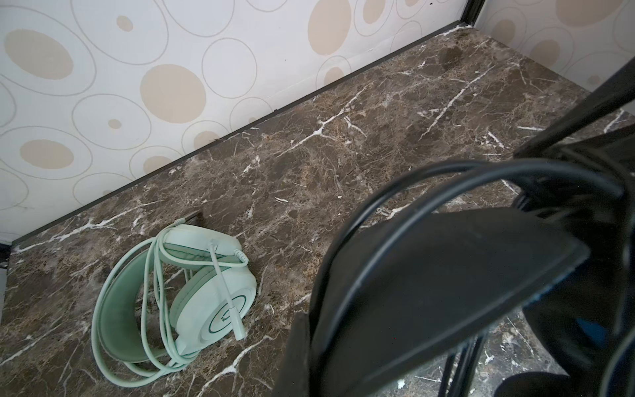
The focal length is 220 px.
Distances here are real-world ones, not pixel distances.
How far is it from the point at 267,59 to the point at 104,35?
24.5cm

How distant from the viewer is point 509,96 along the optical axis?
1.488 ft

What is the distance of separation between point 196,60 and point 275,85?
16.1 cm

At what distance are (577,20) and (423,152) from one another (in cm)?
43.7

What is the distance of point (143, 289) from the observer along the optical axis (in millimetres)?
352

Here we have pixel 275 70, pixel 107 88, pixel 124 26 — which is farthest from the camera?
pixel 275 70

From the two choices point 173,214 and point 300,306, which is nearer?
point 300,306

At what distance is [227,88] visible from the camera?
1.465ft

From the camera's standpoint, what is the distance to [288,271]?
1.126 ft

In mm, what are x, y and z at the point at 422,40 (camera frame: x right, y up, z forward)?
(278, 382, 575)

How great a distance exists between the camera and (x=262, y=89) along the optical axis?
1.595 ft

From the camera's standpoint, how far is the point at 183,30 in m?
0.350

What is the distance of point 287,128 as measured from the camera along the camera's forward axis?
1.561 feet

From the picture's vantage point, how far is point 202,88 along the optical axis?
42.5cm

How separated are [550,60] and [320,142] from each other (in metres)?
0.584

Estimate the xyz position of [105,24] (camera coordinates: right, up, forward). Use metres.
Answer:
(-0.287, 0.223, 0.304)

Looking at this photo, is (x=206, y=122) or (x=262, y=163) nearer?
(x=262, y=163)

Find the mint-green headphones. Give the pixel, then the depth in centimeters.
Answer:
[213,299], 24.4 centimeters
